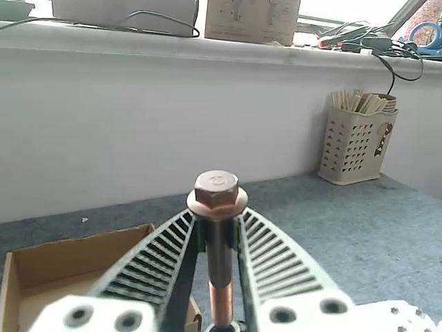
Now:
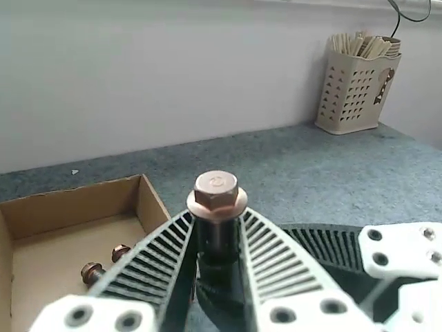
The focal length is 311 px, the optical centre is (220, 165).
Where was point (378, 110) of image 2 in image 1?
[379, 161]
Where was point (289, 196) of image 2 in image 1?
hidden
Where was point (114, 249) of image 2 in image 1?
hidden
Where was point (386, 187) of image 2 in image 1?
[390, 238]
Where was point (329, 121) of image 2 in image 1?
[331, 172]
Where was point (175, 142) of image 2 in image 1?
[182, 191]
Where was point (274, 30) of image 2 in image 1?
[276, 89]
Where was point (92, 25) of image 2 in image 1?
[111, 86]
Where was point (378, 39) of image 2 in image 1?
[375, 97]
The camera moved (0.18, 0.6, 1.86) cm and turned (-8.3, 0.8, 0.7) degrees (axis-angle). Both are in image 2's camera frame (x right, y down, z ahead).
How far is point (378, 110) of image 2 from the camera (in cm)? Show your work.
In image 1: (379, 161)
Lens distortion: small
Without the rotation = (379, 161) rotated by (8.3, -0.8, -0.7) degrees = (375, 114)
Parallax in y = 114 - 110 = 4 px, too small to triangulate
Depth ~ 67.3 cm
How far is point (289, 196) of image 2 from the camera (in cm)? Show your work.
In image 1: hidden, so can't triangulate
Depth ~ 44.6 cm
